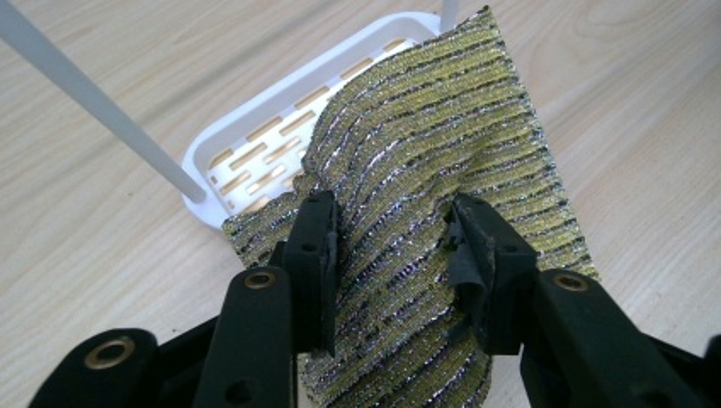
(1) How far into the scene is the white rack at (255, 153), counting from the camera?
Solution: 7.6 in from the camera.
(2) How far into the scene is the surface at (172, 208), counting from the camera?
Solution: 7.8 in from the camera.
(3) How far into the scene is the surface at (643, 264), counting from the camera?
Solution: 6.7 in from the camera.
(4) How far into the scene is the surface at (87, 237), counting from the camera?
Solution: 7.6 in from the camera.
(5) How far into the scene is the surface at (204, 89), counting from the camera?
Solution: 8.9 in from the camera.
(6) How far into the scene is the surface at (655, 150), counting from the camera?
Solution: 7.6 in from the camera.
